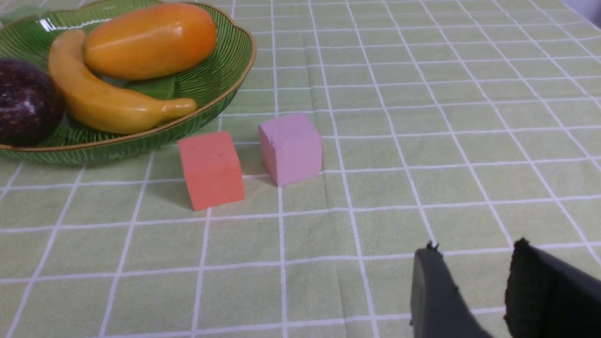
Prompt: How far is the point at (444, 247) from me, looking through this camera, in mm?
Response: 269

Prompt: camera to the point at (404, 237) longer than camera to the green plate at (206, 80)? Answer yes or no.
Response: No.

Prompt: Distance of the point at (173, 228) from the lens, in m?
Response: 0.278

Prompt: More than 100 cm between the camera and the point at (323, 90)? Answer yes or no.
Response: No.

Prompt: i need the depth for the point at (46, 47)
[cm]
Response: 41.1

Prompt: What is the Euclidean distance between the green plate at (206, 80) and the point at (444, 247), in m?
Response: 0.257

